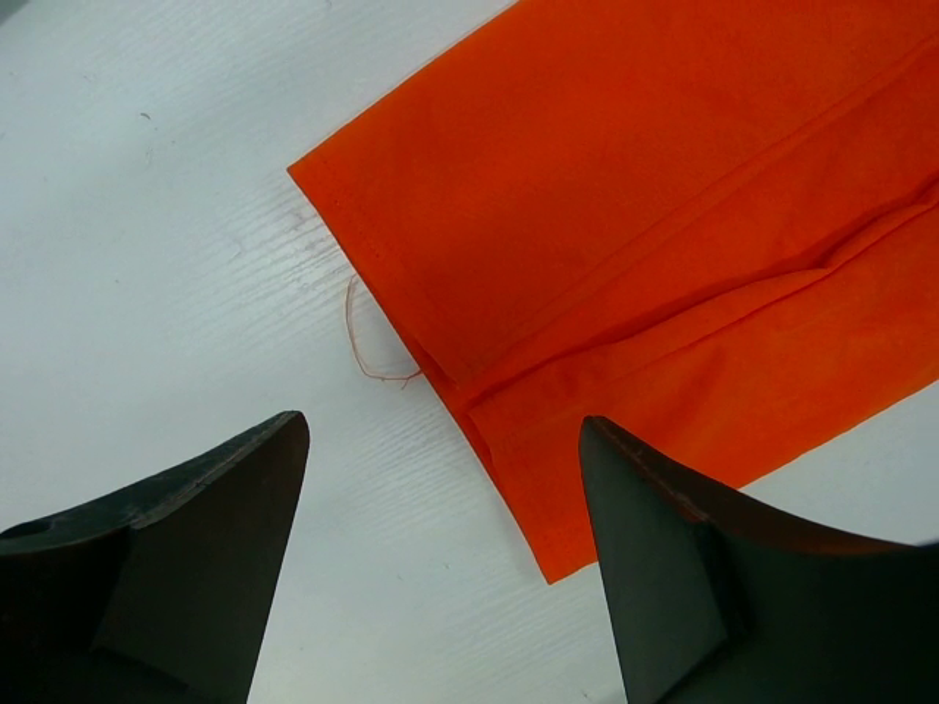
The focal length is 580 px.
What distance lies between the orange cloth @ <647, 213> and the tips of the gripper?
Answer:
15.9 centimetres
